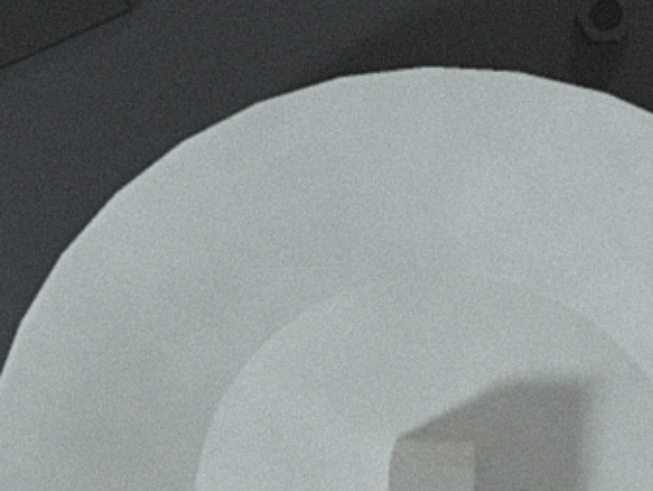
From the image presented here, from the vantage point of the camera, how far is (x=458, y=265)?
0.734ft

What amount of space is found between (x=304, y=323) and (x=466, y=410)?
0.05 m

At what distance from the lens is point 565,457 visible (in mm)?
224

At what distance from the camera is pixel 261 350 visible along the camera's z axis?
236 mm

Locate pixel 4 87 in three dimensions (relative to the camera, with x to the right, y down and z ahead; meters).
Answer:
(-0.089, -0.044, 0.246)

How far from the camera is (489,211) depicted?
0.22m

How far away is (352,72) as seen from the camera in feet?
0.75

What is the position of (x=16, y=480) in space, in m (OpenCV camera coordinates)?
(-0.082, 0.063, 0.233)

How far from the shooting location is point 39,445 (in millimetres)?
233

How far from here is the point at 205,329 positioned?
23.4cm

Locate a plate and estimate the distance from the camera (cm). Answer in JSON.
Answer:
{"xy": [497, 317], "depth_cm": 22.4}

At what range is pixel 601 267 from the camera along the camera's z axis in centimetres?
21.3
